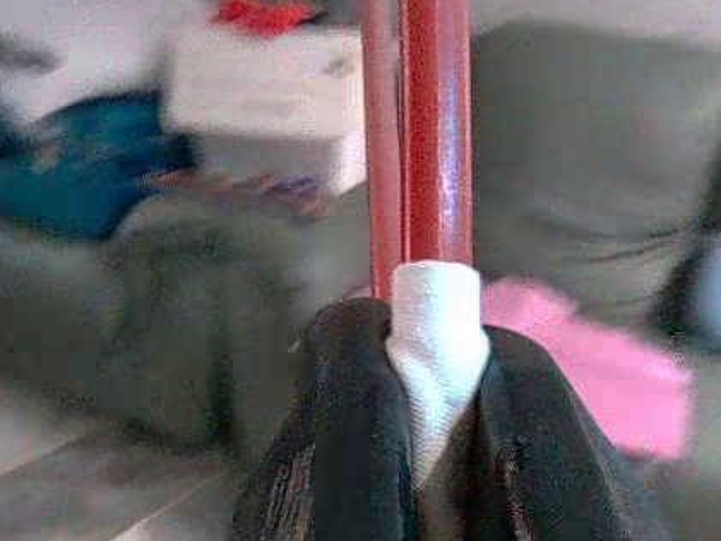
### In this picture, how far from the camera is pixel (x=643, y=386), in inches? Return JSON.
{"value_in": 41.0}

### What is the distance between the camera and pixel (x=600, y=454), in inches? Return JSON.
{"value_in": 2.6}

### What distance separates pixel (x=680, y=399) from the camera, in inches? Return JSON.
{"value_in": 39.4}

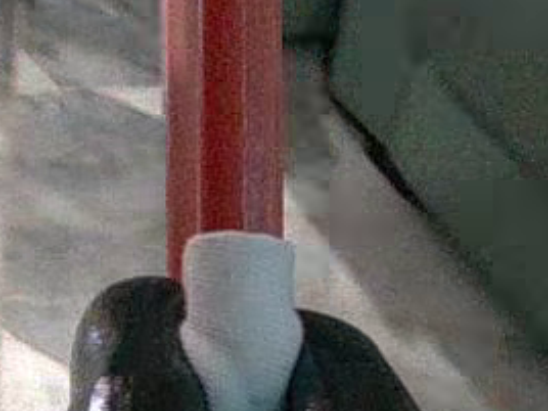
### In this picture, how far from the camera is pixel (x=518, y=168), in inches? Return JSON.
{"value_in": 39.1}

### What is the distance between the camera and pixel (x=60, y=121), in inches? Return JSON.
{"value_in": 44.3}

### What distance separates pixel (x=499, y=123) from the camera, in inches? Return JSON.
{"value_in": 39.2}

